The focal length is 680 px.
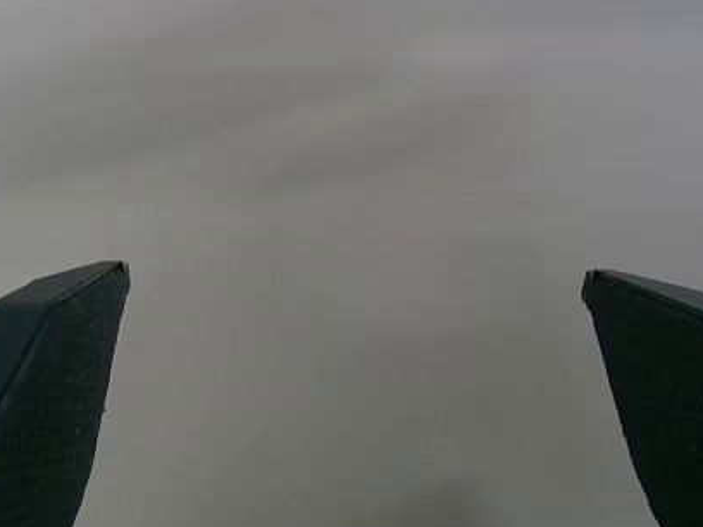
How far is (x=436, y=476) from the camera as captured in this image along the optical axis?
10.3cm

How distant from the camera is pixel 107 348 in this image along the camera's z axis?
0.090 metres

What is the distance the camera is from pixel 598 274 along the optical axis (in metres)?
0.102

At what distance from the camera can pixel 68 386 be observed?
7.5 centimetres

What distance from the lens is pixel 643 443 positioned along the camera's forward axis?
8.7 cm

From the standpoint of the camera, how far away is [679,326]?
0.263 ft

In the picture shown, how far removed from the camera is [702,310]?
3.06 inches

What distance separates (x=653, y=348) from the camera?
3.36 inches
